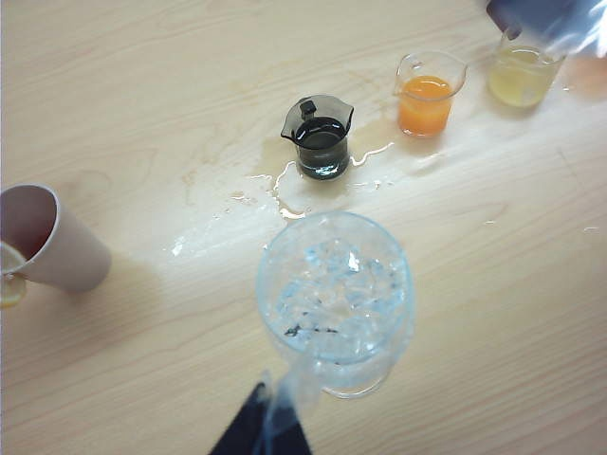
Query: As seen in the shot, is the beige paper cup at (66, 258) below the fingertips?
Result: no
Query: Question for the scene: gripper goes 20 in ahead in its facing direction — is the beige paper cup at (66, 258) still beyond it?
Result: no
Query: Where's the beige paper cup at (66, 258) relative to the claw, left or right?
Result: left
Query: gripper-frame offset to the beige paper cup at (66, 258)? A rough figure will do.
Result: left: 0.19 m; down: 0.11 m; forward: 0.23 m
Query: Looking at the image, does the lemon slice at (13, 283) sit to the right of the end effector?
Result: no
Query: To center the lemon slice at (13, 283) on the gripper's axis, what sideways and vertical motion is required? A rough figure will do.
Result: left: 0.21 m; down: 0.11 m
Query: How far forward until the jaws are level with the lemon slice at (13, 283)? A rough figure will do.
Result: approx. 0.20 m
